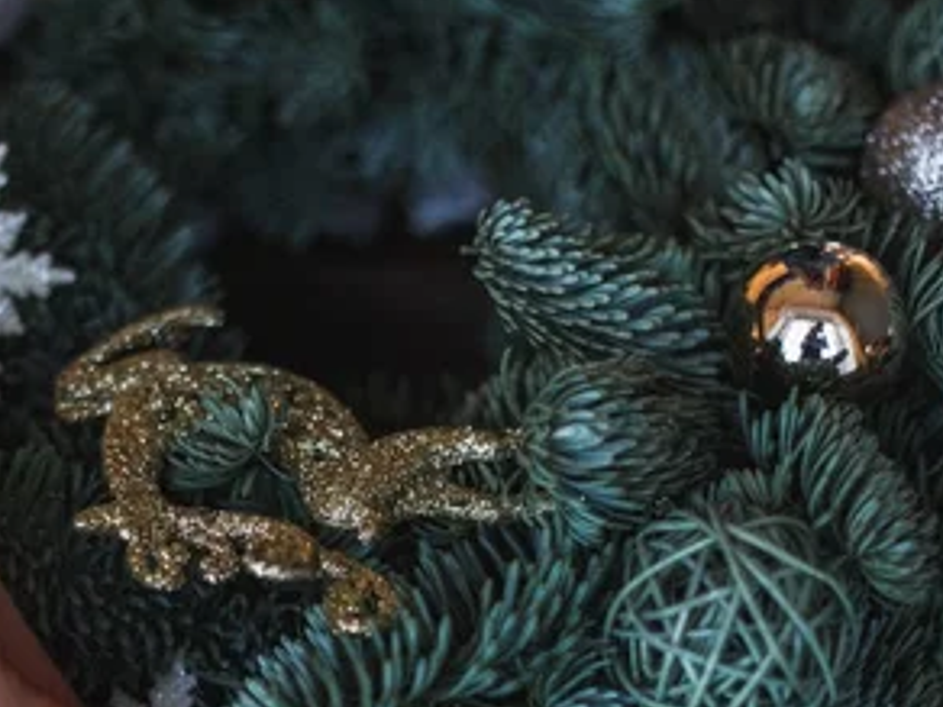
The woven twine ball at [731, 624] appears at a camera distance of 57 centimeters.
